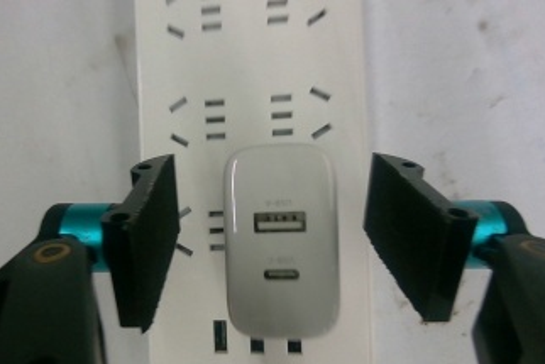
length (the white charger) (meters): 0.067
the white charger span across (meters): 0.038
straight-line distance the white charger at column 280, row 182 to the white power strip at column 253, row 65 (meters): 0.047
